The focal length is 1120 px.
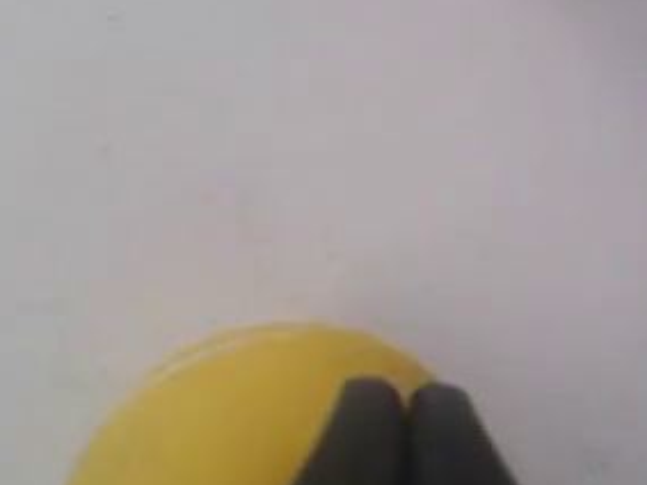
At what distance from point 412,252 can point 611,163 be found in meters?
0.034

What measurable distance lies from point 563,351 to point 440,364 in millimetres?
19

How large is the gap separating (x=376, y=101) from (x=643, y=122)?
4.2cm

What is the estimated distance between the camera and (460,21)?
174mm

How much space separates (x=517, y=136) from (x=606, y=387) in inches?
1.62

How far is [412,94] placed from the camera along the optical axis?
0.569ft

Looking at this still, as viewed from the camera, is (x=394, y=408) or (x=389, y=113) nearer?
(x=394, y=408)

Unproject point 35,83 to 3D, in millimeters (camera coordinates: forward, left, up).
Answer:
(173, 43, 24)

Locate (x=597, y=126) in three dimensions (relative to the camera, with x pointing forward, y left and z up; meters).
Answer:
(0.173, -0.043, 0.018)

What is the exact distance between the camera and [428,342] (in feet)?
0.560

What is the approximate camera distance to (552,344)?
171mm

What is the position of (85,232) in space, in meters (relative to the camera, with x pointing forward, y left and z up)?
(0.171, 0.035, 0.002)

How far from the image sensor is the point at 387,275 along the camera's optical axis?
17.1 cm

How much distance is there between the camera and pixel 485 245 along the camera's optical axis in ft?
0.564

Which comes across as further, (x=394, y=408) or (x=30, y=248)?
(x=30, y=248)

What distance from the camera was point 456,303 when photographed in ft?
0.562

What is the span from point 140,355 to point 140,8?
0.052 m

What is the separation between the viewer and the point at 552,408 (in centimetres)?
17.0

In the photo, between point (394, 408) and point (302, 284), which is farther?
point (302, 284)

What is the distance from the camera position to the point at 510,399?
170mm

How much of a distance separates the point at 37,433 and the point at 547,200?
84mm
